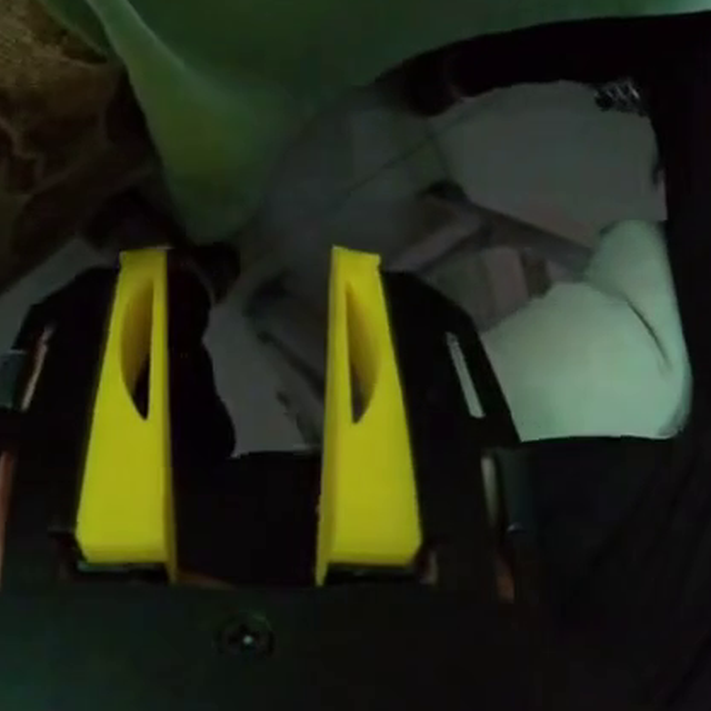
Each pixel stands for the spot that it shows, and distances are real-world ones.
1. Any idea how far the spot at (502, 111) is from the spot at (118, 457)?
96.8 cm
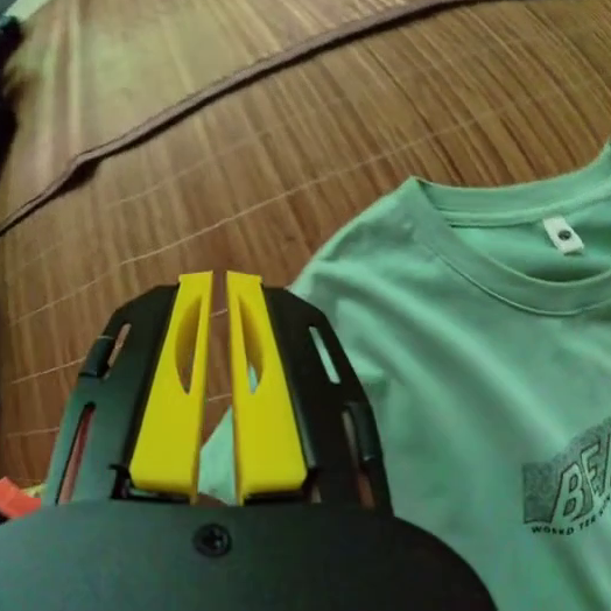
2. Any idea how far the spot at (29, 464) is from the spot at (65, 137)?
39.9 cm
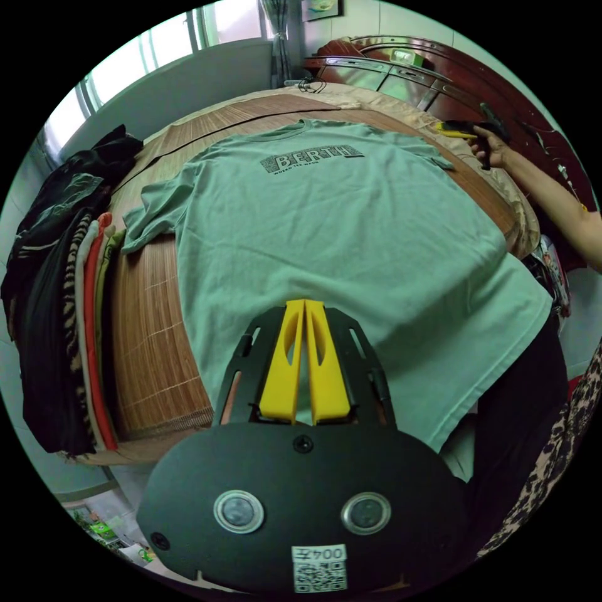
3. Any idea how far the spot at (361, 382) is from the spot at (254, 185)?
31.6 cm
